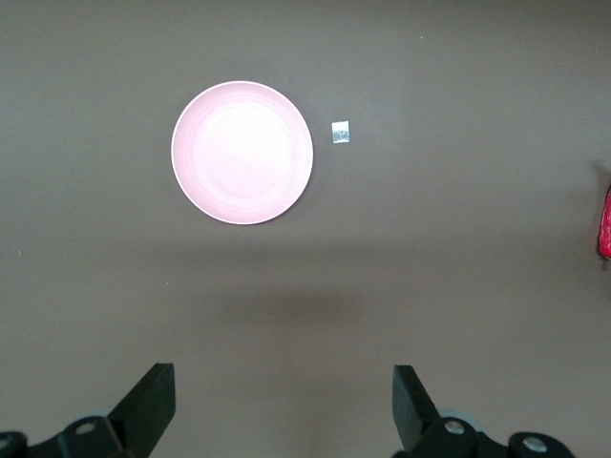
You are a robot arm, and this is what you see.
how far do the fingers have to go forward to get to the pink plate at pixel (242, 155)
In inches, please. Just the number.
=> 15.3
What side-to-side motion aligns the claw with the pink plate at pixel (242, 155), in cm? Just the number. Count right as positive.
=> -8.6
